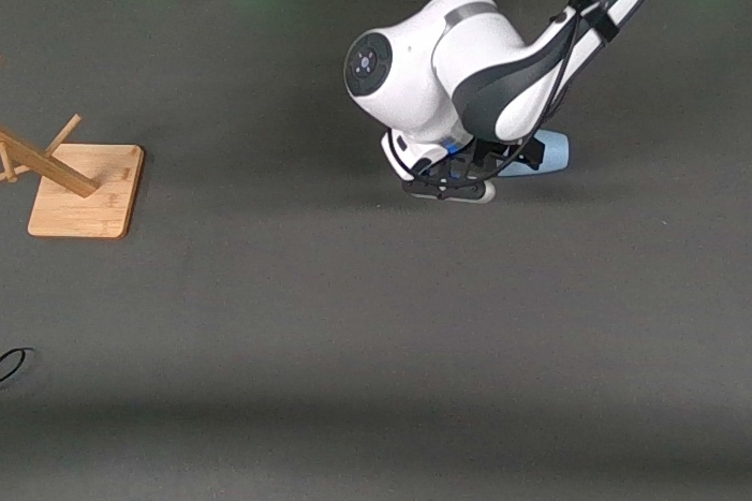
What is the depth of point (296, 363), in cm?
102.7
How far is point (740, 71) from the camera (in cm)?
116.2
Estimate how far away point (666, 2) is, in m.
1.214
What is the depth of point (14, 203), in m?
1.134
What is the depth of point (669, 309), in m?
1.031
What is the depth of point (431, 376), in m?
1.014
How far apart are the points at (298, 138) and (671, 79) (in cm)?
62.4
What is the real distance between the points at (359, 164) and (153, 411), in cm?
46.9
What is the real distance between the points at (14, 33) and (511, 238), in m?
0.959
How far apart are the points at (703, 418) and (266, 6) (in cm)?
97.5
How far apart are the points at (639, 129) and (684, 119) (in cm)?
7.5
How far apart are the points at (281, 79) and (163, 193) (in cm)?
26.7
